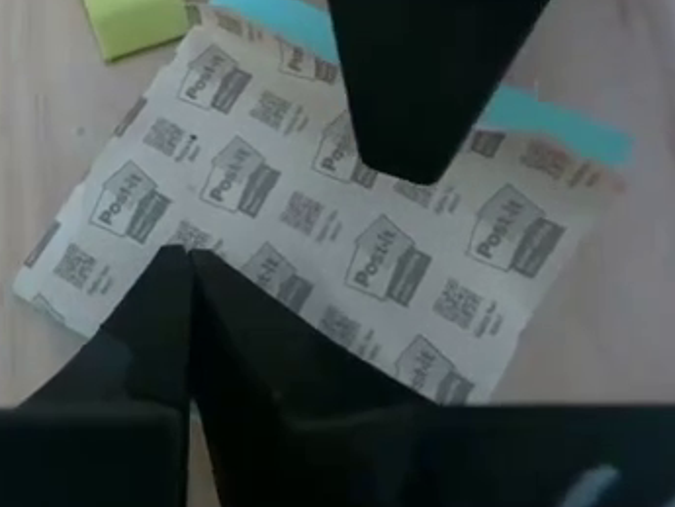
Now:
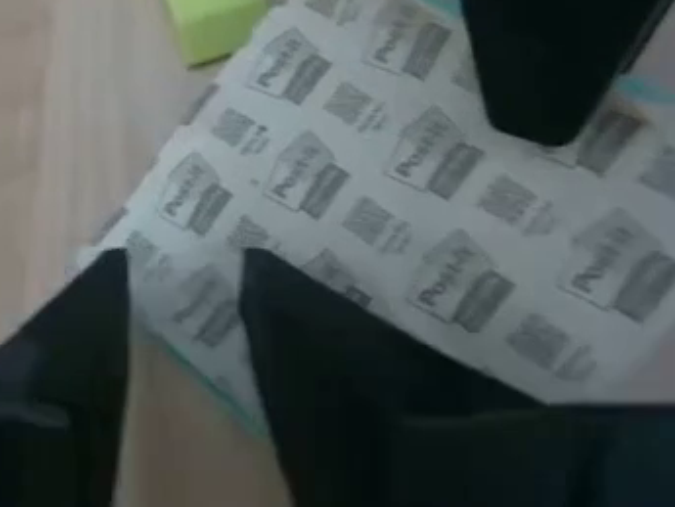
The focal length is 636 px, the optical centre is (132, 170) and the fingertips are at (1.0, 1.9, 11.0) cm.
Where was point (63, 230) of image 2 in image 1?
out of view
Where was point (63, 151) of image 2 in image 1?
out of view
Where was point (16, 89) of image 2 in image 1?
out of view
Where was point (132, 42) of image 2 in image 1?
[45, 31]
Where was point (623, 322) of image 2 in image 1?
[520, 279]
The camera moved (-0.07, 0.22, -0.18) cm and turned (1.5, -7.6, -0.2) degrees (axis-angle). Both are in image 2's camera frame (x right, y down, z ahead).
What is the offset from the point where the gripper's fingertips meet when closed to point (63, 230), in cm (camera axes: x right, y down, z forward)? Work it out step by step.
In image 1: out of view, so can't triangulate
Estimated depth ≈ 11.8 cm
Right of the camera = (x - centre x) × depth / focal length = (63 - 132) × 11.8 / 636 = -1.3 cm
Down from the camera = (y - centre y) × depth / focal length = (230 - 170) × 11.8 / 636 = 1.1 cm
From the fingertips = (right, down, depth) - fingertips = (-1.3, 1.1, 11.8) - (1.0, 1.9, 11.0) = (-2.3, -0.8, 0.8) cm
Between the fingers? maybe
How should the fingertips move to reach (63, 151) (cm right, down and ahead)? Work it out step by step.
In image 1: out of view, so can't triangulate
Estimated depth ≈ 12.5 cm
Right of the camera = (x - centre x) × depth / focal length = (63 - 132) × 12.5 / 636 = -1.4 cm
Down from the camera = (y - centre y) × depth / focal length = (151 - 170) × 12.5 / 636 = -0.4 cm
From the fingertips = (right, down, depth) - fingertips = (-1.4, -0.4, 12.5) - (1.0, 1.9, 11.0) = (-2.4, -2.3, 1.5) cm
Between the fingers? no
